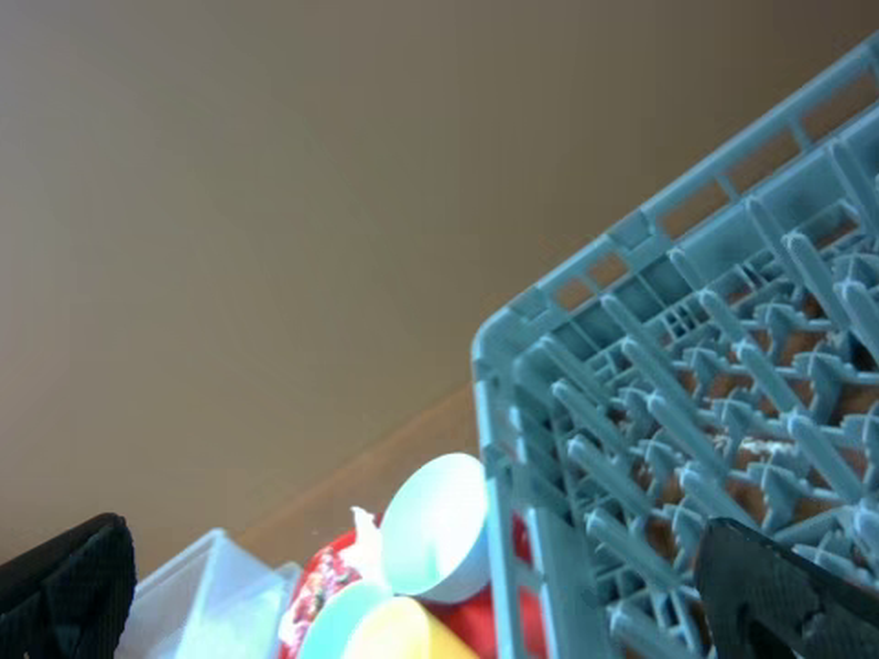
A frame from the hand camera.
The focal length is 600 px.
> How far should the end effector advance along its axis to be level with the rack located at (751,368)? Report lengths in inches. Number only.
8.9
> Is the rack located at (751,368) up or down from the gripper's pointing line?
down
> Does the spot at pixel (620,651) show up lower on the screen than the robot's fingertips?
yes
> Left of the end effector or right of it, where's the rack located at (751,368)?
right
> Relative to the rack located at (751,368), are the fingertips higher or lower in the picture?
lower
